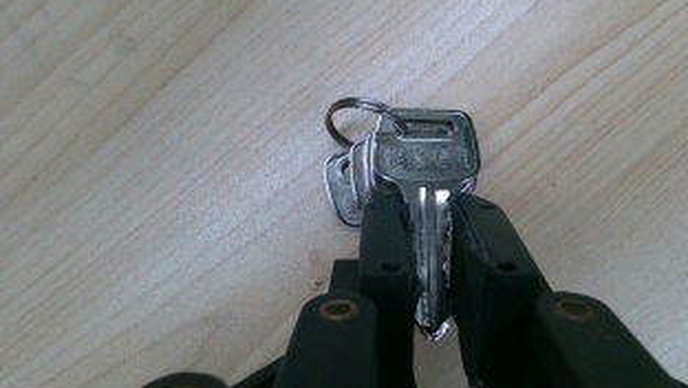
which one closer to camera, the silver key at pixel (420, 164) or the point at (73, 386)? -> The silver key at pixel (420, 164).
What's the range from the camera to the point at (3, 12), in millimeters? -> 134 millimeters.
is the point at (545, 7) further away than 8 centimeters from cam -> Yes.
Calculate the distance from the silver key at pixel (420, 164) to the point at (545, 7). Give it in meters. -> 0.061 meters.
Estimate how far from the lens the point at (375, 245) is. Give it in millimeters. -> 84 millimeters.
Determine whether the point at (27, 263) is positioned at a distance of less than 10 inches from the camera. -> Yes.
